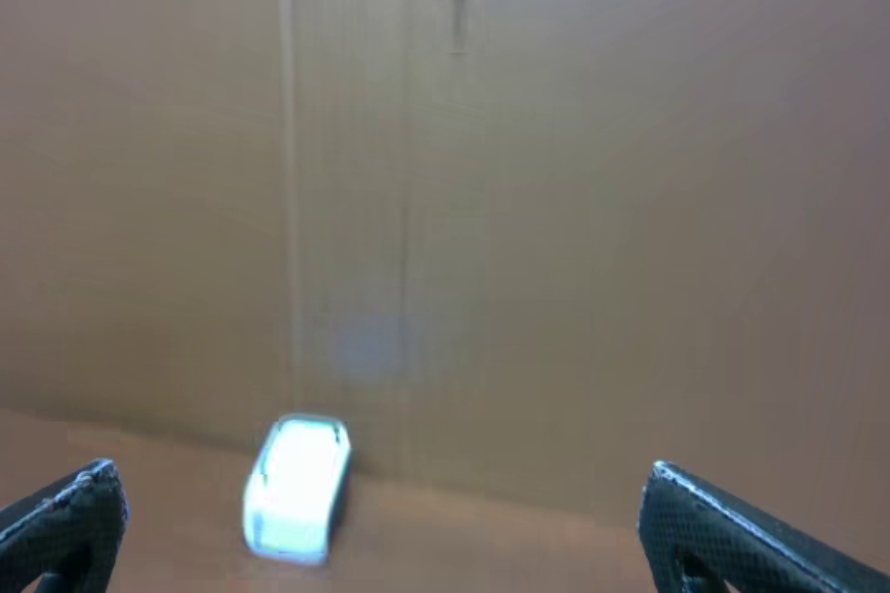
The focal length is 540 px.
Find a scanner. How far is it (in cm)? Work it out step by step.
Position in the image: (299, 488)
Edge pixels: (282, 559), (308, 416)
Apparent size = sqrt((308 - 282)^2 + (559 - 416)^2) = 145 px
Physical size: about 15.8 cm
Distance from the camera = focal length * physical size / apparent size = 540 * 15.8 / 145 = 58.8 cm
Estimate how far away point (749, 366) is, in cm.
51.5
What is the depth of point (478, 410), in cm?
62.4
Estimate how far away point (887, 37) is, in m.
0.423
